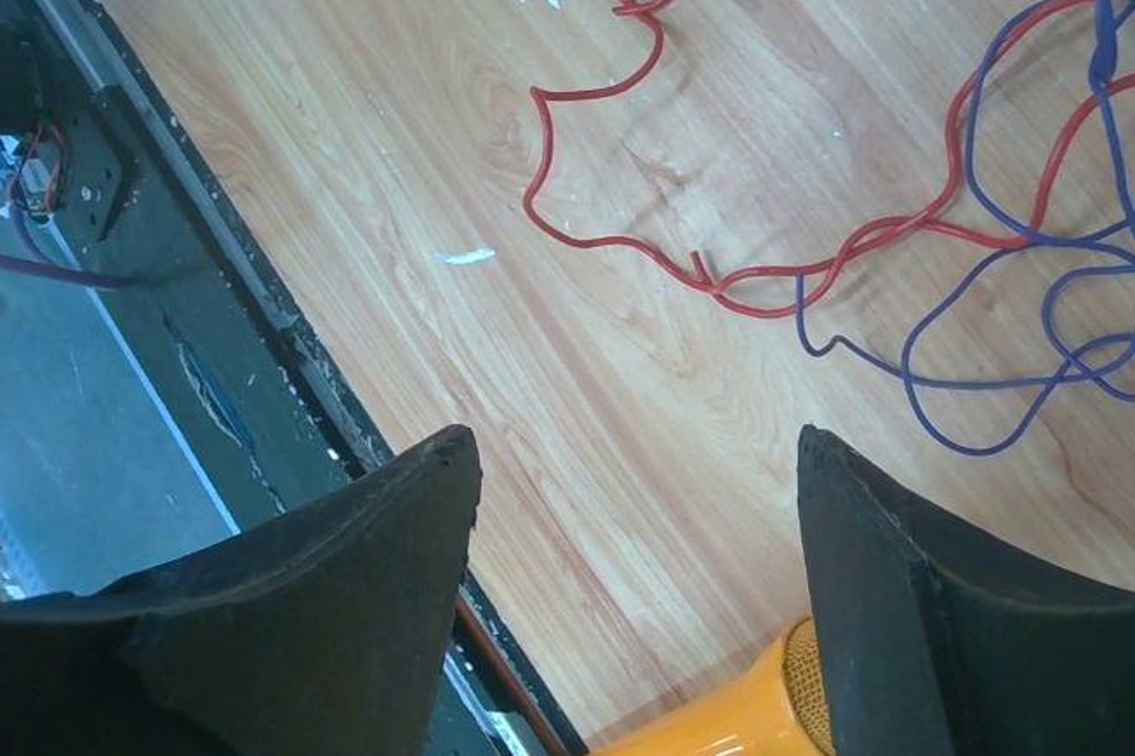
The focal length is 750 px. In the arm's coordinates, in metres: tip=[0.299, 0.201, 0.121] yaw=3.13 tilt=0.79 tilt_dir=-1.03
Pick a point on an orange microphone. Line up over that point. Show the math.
Orange microphone: at (750, 734)
Spot straight below the gripper: (804, 344)
Error right in the image ≈ -0.003 m
Error up in the image ≈ -0.122 m
Image right, in the arm's axes = (cos(yaw), sin(yaw)) = (cos(3.13), sin(3.13)) = (-1.000, 0.012)
Image up, in the arm's axes = (-sin(yaw), cos(yaw)) = (-0.012, -1.000)
Move = error right × image right + error up × image up = -0.003 × (-1.000, 0.012) + (-0.122) × (-0.012, -1.000) = (0.004, 0.122) m
New position = tip + move = (0.299, 0.201) + (0.004, 0.122) = (0.303, 0.323) m
Length of the move = √(0.004² + 0.122²) = 0.122 m
Lined up already (within 0.02 m)? 0.122 ≥ 0.02, so no
